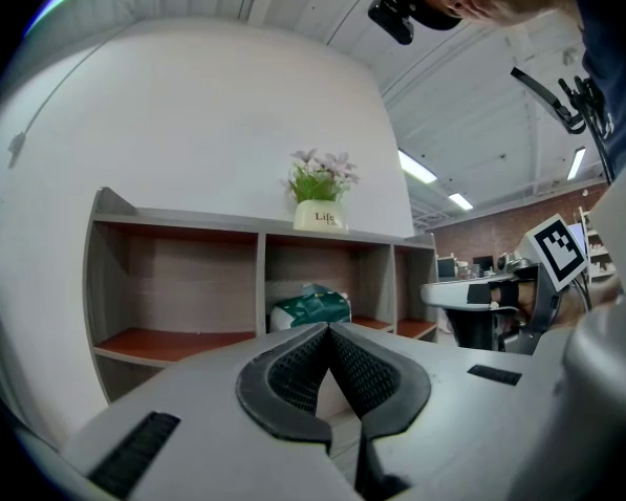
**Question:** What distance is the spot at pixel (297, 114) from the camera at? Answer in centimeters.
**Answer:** 46.0 cm.

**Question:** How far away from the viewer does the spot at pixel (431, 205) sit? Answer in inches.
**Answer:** 139.4 in.

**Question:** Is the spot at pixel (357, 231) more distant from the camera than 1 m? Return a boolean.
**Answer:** False

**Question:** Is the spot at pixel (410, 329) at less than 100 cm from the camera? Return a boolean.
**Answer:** True

